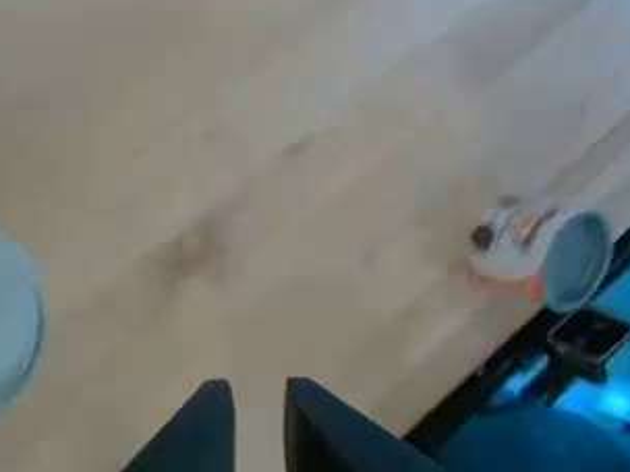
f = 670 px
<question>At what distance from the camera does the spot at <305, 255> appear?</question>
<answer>39.5 centimetres.</answer>
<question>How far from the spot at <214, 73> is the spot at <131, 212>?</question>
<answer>7.9 centimetres.</answer>
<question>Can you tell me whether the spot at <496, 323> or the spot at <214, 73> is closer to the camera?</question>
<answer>The spot at <214, 73>.</answer>
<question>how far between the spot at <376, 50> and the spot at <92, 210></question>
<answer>18.1 centimetres.</answer>
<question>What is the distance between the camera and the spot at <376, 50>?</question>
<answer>38.9 centimetres.</answer>
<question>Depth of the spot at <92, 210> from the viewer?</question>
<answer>31.0 centimetres.</answer>
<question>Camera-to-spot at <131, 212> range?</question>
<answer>32.2 centimetres.</answer>
